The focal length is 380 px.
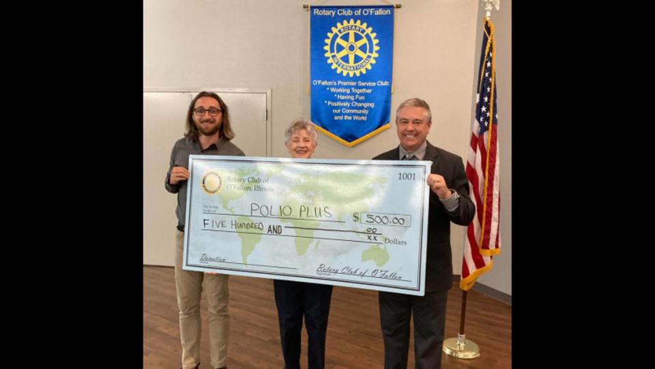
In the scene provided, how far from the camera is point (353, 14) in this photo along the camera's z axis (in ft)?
13.1

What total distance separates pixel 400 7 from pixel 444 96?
41.1 inches

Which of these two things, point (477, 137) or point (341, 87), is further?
point (341, 87)

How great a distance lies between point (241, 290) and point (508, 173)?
288cm

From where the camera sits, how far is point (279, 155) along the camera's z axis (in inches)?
169

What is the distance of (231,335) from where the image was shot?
9.23 feet

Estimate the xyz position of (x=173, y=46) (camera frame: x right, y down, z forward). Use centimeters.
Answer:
(-176, -158, 430)

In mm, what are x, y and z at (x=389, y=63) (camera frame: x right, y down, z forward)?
(662, -1284, 3979)

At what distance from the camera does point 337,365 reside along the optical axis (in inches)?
95.9

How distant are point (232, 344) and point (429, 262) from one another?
66.1 inches

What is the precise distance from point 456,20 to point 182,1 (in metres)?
3.02

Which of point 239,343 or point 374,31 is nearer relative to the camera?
point 239,343

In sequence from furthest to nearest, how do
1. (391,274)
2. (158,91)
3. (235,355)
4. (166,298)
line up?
(158,91) > (166,298) > (235,355) > (391,274)

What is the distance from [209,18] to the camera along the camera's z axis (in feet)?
13.8

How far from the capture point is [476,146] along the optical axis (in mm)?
2652

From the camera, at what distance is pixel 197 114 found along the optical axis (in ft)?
6.80

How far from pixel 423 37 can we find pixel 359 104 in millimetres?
965

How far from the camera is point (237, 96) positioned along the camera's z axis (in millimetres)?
4254

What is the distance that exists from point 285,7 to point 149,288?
330cm

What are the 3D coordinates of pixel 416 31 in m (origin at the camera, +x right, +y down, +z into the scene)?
(0.94, -1.61, 3.96)

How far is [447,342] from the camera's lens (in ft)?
9.01

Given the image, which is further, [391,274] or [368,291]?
[368,291]

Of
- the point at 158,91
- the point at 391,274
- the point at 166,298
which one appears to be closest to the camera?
the point at 391,274
